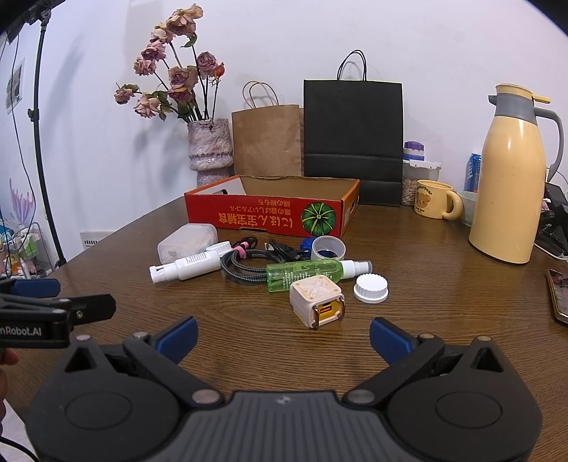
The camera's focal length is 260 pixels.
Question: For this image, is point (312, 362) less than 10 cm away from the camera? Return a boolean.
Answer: false

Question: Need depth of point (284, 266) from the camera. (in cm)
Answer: 30 cm

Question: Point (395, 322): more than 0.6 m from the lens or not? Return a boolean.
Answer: false

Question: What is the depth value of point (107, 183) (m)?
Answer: 0.95 m

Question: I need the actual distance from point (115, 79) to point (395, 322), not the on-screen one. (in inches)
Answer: 48 in

